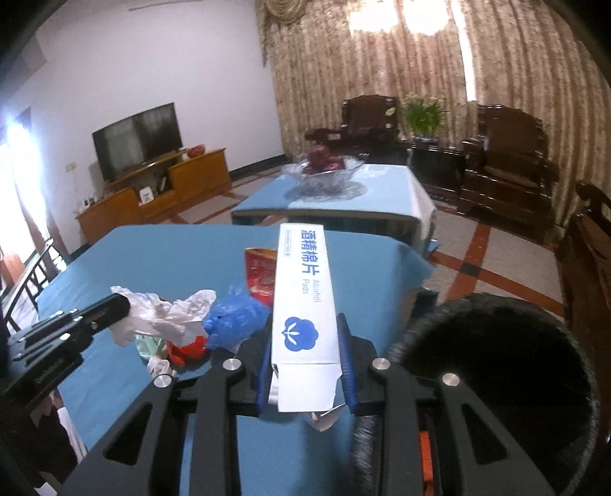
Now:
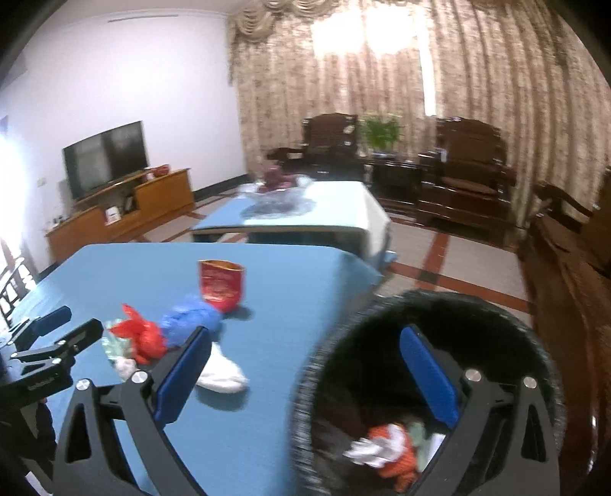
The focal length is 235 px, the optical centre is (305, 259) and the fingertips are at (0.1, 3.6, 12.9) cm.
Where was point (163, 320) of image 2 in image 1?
[204, 318]
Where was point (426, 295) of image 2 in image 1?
[488, 299]
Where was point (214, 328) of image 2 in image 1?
[263, 327]
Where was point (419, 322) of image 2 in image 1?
[482, 328]
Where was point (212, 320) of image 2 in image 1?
[261, 319]
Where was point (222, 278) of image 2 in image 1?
[270, 269]
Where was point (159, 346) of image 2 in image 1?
[200, 347]
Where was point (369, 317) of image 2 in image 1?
[436, 322]
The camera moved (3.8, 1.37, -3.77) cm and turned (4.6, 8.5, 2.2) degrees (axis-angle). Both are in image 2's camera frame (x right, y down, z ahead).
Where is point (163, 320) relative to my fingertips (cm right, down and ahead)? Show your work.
Match in image 1: (204, 318)
Lens distortion: too large to triangulate
Estimated depth ~ 26.8 cm
Right of the camera ~ -19.1 cm
Down from the camera ~ 8.2 cm
Offset = (right, down, depth) - fingertips = (-19.1, 8.2, 26.8) - (0.1, 3.6, 12.9) = (-19.2, 4.6, 13.9) cm
Would closing now pinch that exact spot? no
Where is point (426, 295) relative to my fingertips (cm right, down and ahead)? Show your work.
Match in image 1: (488, 299)
Lens distortion: too large to triangulate
Estimated depth ~ 30.5 cm
Right of the camera ~ 17.5 cm
Down from the camera ~ 5.2 cm
Offset = (right, down, depth) - fingertips = (17.5, 5.2, 30.5) - (0.1, 3.6, 12.9) = (17.4, 1.6, 17.6) cm
Would closing now pinch that exact spot? no
